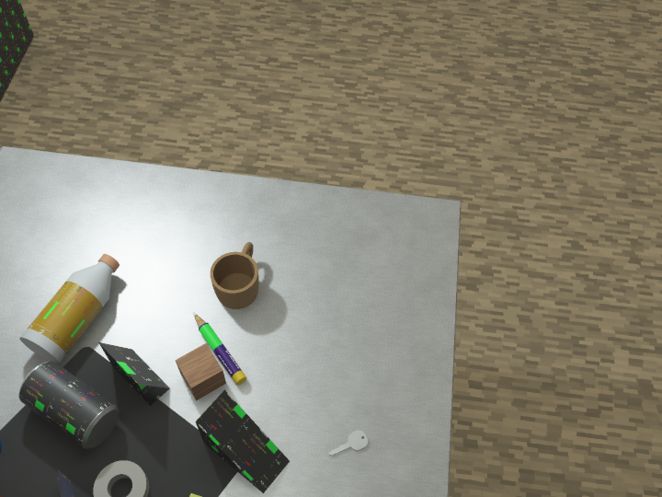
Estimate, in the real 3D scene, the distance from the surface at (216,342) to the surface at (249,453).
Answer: 18 cm
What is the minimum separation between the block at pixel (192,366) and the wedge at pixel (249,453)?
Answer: 4 cm
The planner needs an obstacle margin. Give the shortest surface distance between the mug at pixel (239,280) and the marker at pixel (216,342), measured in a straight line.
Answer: 4 cm
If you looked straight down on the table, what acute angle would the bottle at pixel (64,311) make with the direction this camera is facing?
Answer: 25°
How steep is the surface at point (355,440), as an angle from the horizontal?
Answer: 0°
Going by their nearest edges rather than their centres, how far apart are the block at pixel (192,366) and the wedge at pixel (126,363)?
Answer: 2 cm
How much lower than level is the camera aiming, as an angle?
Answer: 58°
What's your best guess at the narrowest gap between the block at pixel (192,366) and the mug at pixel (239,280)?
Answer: 8 cm
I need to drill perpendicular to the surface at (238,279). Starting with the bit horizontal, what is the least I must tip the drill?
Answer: 90°
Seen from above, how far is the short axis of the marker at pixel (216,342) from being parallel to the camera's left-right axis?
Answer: 38°
